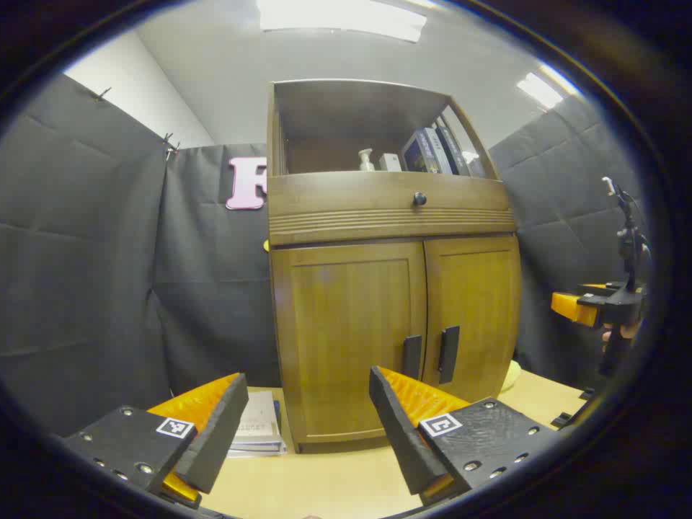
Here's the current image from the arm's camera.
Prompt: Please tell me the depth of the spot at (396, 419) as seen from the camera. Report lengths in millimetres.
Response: 77 mm

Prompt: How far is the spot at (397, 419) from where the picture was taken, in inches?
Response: 3.0 in

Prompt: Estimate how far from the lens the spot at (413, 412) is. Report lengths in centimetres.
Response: 8.1 cm

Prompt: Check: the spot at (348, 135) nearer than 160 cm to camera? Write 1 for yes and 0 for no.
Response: 1

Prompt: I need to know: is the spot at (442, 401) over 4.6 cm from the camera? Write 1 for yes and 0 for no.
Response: 1

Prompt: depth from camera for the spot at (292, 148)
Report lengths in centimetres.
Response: 65.0 cm

